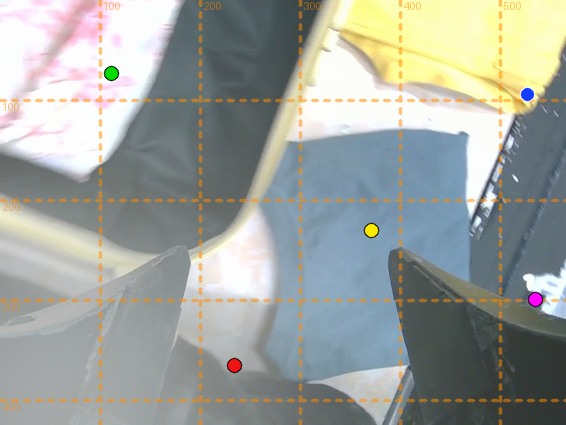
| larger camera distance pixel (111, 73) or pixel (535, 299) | Pixel (535, 299). |
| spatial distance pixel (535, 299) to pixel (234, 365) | 13.4 inches. |
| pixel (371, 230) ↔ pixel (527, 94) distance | 7.7 inches. |
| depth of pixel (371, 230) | 13.1 inches. |
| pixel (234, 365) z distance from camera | 14.6 inches. |
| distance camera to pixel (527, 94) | 12.8 inches. |
